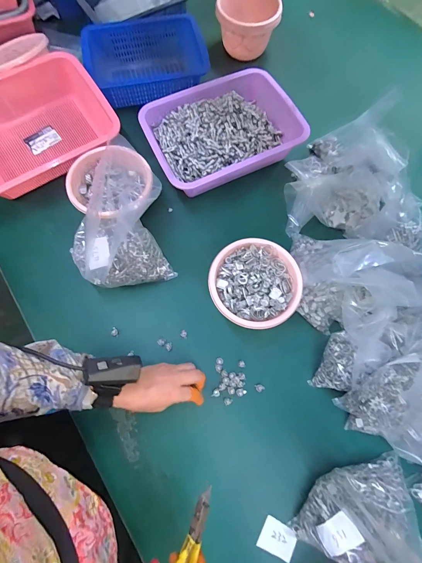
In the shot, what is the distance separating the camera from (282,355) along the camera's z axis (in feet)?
1.646

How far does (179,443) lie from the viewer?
1.517 ft

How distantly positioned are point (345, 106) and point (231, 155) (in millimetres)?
514

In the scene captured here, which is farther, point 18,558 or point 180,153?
point 180,153

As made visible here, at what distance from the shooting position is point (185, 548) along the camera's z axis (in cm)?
29.9

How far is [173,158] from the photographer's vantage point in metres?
0.561

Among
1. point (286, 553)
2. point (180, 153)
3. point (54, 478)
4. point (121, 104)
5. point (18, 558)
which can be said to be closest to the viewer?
point (18, 558)

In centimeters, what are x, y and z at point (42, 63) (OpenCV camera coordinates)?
(-33.4, -43.0, 55.6)

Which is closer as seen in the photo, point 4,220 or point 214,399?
point 214,399

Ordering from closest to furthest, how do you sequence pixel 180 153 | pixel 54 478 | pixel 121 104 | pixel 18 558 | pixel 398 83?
pixel 18 558
pixel 54 478
pixel 180 153
pixel 121 104
pixel 398 83

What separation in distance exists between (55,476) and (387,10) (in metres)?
1.278

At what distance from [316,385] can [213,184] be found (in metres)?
0.425

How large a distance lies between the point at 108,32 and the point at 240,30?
0.977 feet

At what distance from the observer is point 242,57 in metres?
0.713

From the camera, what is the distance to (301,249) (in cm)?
53.2

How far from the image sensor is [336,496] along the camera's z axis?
16.34 inches

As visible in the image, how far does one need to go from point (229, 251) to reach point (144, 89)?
1.415 feet

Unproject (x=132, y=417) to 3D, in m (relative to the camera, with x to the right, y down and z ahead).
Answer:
(-0.132, 0.227, 0.470)

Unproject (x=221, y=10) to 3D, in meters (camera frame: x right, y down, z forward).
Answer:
(0.023, -0.612, 0.635)

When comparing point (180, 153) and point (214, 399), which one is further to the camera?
point (180, 153)

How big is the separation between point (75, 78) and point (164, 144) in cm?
24.7

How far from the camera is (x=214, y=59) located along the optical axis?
740mm

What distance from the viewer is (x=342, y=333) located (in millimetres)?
478
